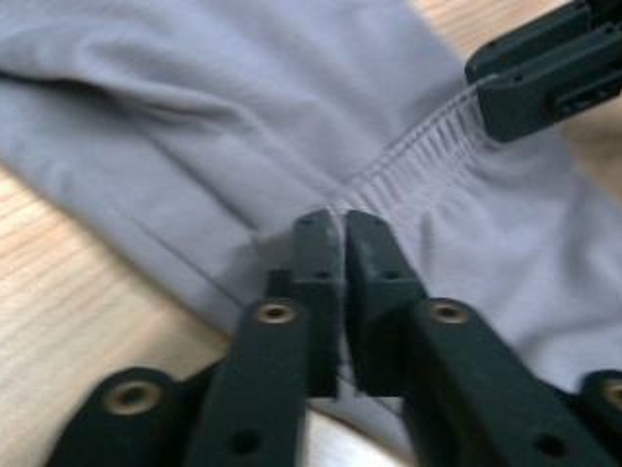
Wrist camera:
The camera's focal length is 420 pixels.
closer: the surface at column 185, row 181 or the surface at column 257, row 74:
the surface at column 185, row 181
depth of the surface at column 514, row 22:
25 centimeters
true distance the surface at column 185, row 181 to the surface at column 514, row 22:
23 centimeters
